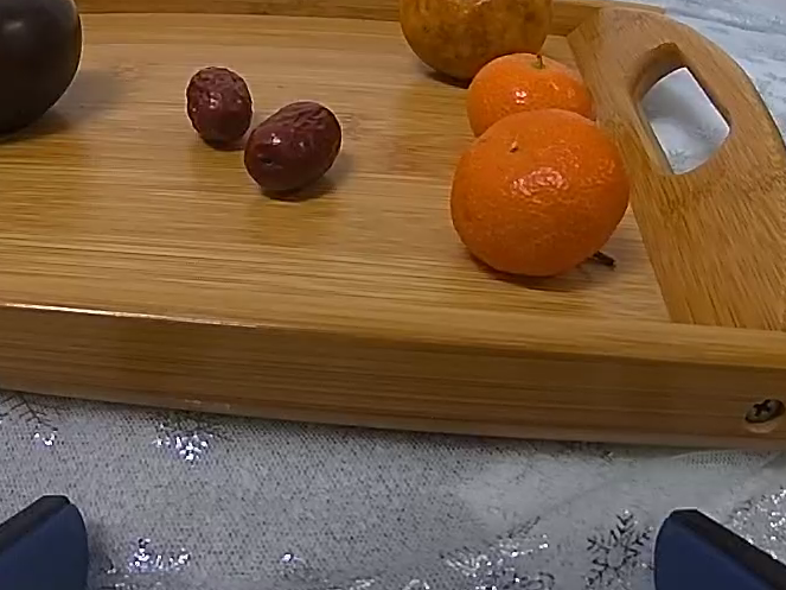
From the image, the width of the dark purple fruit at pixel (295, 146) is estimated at 1 in.
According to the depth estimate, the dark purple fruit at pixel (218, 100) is 10 in from the camera.
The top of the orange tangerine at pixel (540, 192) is 2 in above the table.
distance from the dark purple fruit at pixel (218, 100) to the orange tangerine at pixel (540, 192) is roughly 4 in
